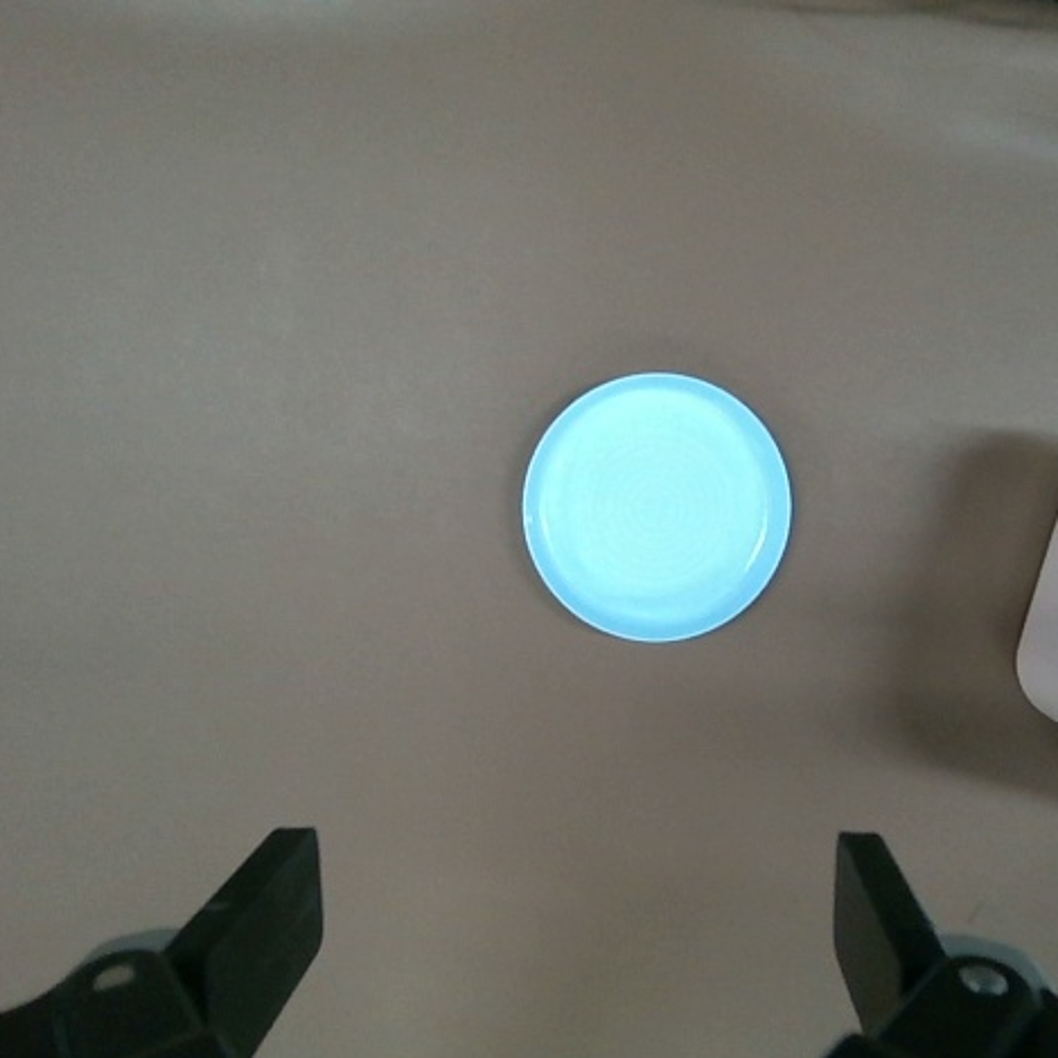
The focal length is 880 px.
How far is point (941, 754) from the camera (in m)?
0.65
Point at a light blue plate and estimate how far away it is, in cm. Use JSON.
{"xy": [657, 486], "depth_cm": 61.8}
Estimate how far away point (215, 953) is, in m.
0.11
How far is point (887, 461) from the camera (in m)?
0.63
